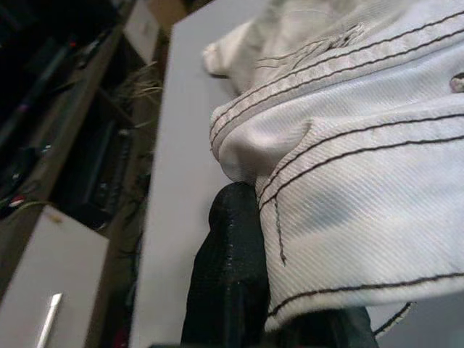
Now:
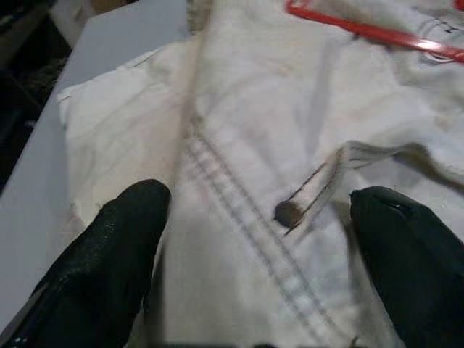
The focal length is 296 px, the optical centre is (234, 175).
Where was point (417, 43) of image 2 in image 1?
out of view
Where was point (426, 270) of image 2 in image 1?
on the gripper
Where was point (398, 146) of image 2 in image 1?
out of view
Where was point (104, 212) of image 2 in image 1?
on the gripper
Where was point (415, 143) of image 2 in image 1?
out of view
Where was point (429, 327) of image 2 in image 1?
on the gripper
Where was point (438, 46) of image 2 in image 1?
out of view
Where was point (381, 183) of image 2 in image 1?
out of view
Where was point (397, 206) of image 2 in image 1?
on the gripper
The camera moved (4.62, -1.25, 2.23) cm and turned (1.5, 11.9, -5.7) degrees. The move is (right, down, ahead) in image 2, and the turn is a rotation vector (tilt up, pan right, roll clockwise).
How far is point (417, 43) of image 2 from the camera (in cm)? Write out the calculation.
In image 1: out of view, so can't triangulate
Estimated depth ~ 15.3 cm
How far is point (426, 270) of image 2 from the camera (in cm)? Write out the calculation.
In image 1: it moves with the camera, so can't triangulate
Estimated depth ~ 6.6 cm
